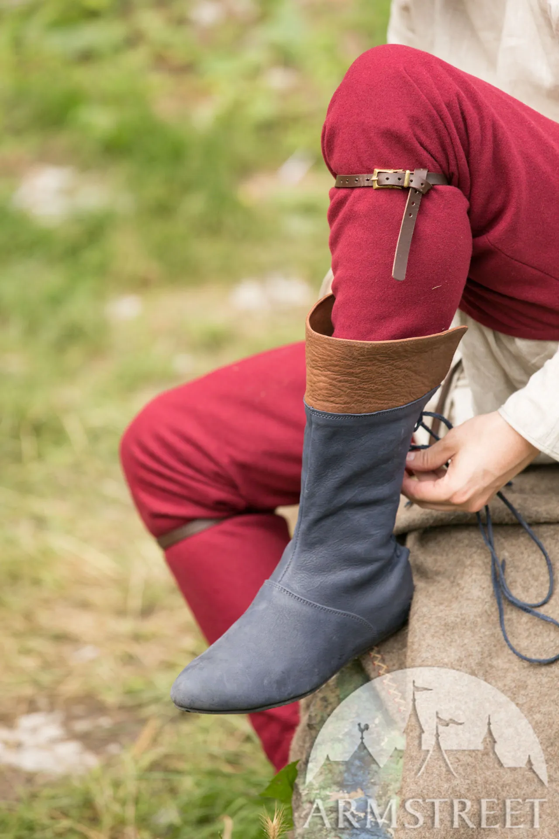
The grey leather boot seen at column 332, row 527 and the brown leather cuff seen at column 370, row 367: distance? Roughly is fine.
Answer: That's roughly 0.2 meters.
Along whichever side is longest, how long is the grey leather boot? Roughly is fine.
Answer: I'd guess 0.4 meters.
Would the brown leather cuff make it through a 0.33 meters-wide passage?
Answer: Yes
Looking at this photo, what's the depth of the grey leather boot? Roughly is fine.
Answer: Depth: 1.4 meters.
